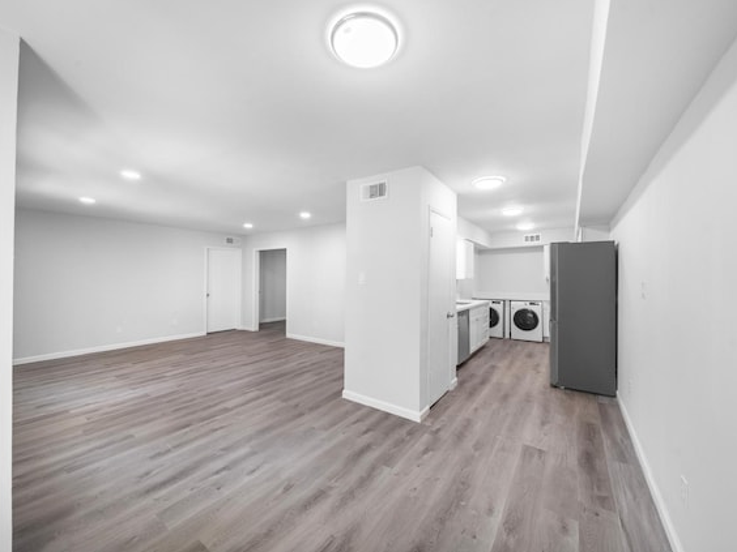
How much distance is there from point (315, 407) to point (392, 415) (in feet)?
2.73

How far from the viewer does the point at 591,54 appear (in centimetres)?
141

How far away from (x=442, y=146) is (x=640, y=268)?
1901mm

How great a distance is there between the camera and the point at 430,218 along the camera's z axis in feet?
10.2

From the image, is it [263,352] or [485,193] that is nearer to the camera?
[485,193]

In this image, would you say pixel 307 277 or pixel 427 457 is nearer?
pixel 427 457

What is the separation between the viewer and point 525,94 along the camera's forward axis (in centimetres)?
178

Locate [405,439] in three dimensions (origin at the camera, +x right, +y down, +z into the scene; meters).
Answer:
(0.33, 1.40, 2.57)

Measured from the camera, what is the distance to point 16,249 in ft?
16.3

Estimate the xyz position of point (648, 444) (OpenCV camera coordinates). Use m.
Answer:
(1.96, 1.18, 2.03)

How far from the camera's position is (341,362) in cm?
501

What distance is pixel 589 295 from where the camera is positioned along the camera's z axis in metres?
3.49

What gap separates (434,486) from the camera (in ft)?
6.53

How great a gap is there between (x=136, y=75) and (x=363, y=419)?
3073 millimetres

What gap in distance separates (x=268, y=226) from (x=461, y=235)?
417cm

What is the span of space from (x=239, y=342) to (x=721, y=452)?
6.79 m

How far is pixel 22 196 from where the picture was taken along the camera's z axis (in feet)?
14.0

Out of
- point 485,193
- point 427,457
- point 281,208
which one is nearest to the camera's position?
point 427,457

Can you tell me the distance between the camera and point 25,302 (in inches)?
196

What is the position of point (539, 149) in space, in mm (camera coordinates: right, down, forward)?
(1476, -1092, 2528)

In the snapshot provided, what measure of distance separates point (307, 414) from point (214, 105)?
2.77 meters

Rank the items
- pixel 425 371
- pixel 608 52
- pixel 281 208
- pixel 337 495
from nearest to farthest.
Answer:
pixel 608 52 → pixel 337 495 → pixel 425 371 → pixel 281 208

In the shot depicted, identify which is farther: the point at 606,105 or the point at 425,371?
the point at 425,371
